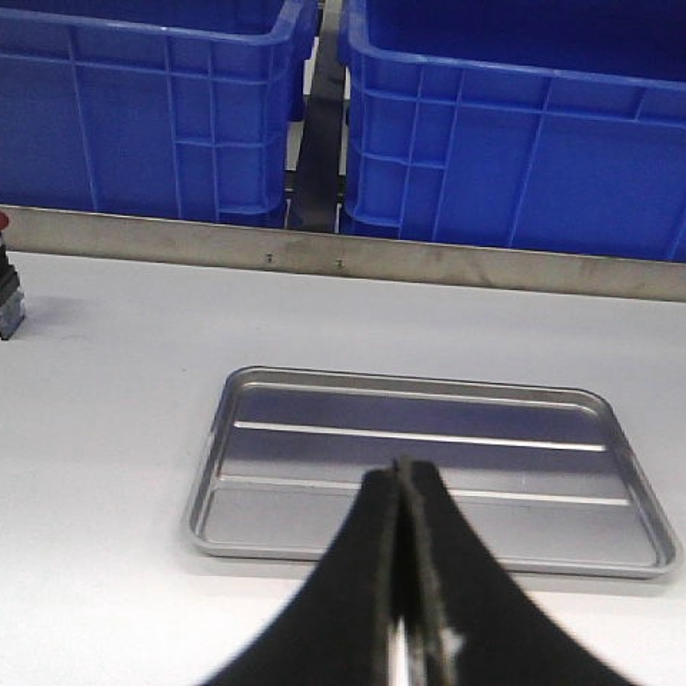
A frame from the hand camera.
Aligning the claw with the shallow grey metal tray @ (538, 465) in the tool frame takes 3.1 in right and 5.6 in down.
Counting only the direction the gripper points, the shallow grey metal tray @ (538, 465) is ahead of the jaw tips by 9.7 in.
